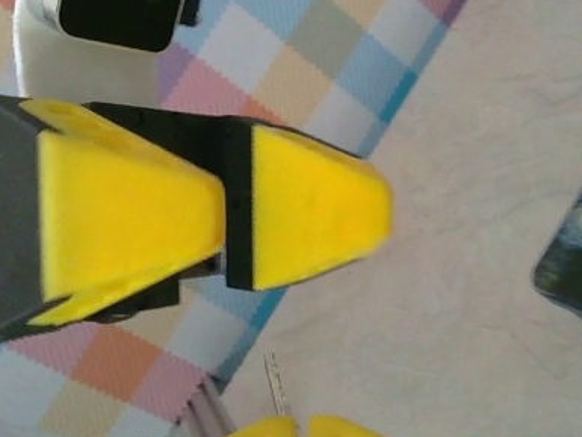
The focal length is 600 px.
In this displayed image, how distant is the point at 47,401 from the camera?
755 millimetres

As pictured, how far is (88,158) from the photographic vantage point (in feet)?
0.404

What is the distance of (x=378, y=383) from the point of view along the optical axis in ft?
1.708

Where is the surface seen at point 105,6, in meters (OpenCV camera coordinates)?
(-0.057, -0.065, 0.184)

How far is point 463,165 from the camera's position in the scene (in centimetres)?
59.7

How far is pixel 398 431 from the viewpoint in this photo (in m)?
0.468

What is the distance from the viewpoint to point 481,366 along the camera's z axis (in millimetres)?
436

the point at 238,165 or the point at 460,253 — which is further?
the point at 460,253

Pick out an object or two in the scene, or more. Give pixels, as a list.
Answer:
- small silver key (274,383)

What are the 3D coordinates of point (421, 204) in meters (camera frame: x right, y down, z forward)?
(0.136, -0.014, 0.620)

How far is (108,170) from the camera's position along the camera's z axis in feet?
0.407

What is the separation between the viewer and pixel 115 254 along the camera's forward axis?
12.3 cm

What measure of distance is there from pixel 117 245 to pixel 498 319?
1.260 ft

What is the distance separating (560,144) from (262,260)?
38.5 centimetres

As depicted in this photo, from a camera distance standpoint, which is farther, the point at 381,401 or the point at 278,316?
the point at 278,316

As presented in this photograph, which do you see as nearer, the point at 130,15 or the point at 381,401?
the point at 130,15

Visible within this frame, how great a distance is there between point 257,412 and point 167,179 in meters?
0.579

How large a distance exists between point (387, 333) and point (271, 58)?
0.421 m
